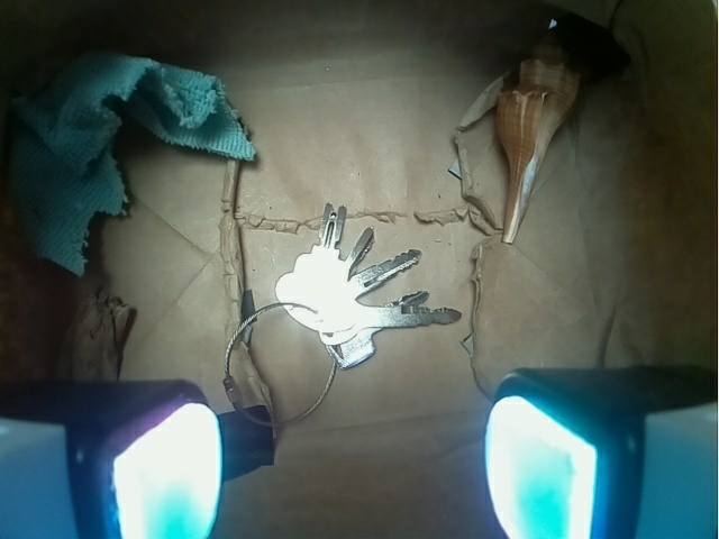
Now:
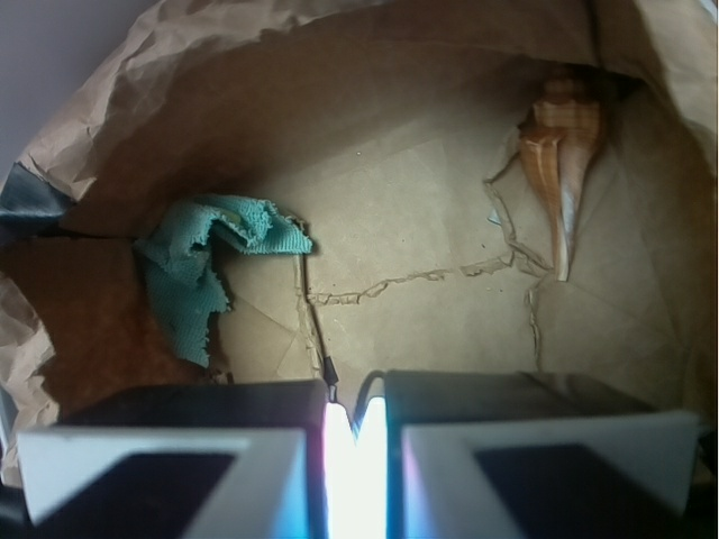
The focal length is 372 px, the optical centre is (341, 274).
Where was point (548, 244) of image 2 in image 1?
[501, 205]
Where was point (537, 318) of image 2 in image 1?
[480, 276]
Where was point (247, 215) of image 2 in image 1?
[187, 88]
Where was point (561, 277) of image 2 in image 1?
[507, 239]
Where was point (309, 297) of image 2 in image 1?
[237, 215]
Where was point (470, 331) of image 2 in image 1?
[413, 281]
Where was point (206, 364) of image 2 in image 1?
[80, 271]
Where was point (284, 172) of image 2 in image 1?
[234, 64]
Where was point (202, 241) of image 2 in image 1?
[124, 95]
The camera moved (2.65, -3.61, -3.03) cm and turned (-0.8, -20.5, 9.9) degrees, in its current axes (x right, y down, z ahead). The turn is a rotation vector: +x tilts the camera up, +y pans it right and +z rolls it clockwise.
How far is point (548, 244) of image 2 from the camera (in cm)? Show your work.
Match in image 1: (501, 205)
Lens distortion: small
With the camera's turn undone = (501, 205) rotated by (0.8, 20.5, -9.9) degrees = (677, 134)
Parallax in x = 677 - 548 = 129 px
Pixels from centre = 677 - 341 = 336 px
Depth = (focal length * move right - pixels from centre * move ahead) / parallax = (372 * 2.65 - 336 * (-3.03)) / 129 = (985.8 - (-1018.08)) / 129 = 2003.88 / 129 = 15.5 cm
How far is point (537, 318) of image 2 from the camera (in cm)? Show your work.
Match in image 1: (480, 276)
Lens distortion: small
With the camera's turn undone = (480, 276) rotated by (0.8, 20.5, -9.9) degrees = (661, 227)
Parallax in x = 661 - 537 = 124 px
Pixels from centre = 661 - 341 = 320 px
Depth = (focal length * move right - pixels from centre * move ahead) / parallax = (372 * 2.65 - 320 * (-3.03)) / 124 = (985.8 - (-969.6)) / 124 = 1955.4 / 124 = 15.8 cm
